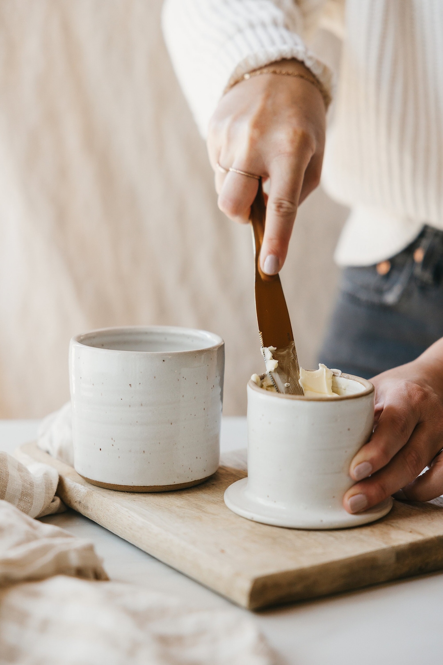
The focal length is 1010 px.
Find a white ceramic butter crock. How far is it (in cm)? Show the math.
Position in the image: (304, 457)
Opposite edges: (267, 523), (349, 376)
Span in the image = √((349 − 267)² + (523 − 376)²) = 168 px
Physical span ≈ 9.7 cm
Depth = focal length × physical span / span in the image = 1010 × 9.7 / 168 = 58.3 cm
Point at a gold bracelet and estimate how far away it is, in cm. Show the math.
Position in the image: (295, 76)
Opposite edges: (243, 74), (329, 94)
Span in the image = √((329 − 243)² + (94 − 74)²) = 88 px
Physical span ≈ 6.4 cm
Depth = focal length × physical span / span in the image = 1010 × 6.4 / 88 = 73.5 cm
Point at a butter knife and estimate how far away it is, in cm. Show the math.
Position in the image: (273, 312)
Opposite edges: (259, 182), (291, 393)
Span in the image = √((291 − 259)² + (393 − 182)²) = 213 px
Physical span ≈ 13.2 cm
Depth = focal length × physical span / span in the image = 1010 × 13.2 / 213 = 62.6 cm
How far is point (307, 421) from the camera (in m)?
0.573
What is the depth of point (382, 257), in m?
0.926
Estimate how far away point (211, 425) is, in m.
0.639
